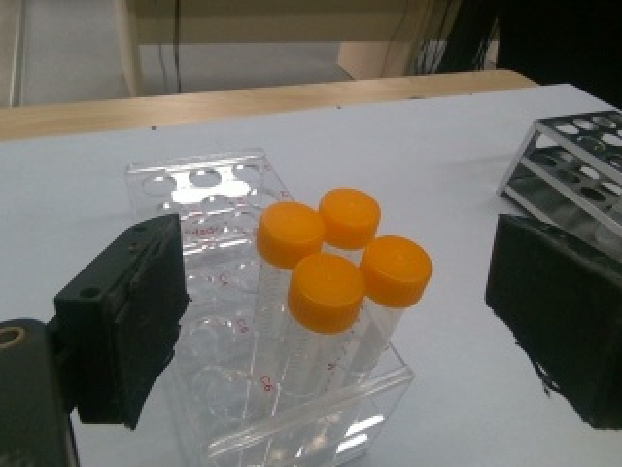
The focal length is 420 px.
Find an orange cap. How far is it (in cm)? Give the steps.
Location: (325, 290)
Edges: (316, 331), (335, 256)
Size in the image = √((335 − 316)² + (331 − 256)²) = 77 px
True size ≈ 2.2 cm
Distance = focal length × true size / size in the image = 420 × 2.2 / 77 = 12.0 cm
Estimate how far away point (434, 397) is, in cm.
22.6
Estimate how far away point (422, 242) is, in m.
0.32
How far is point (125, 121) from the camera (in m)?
0.43
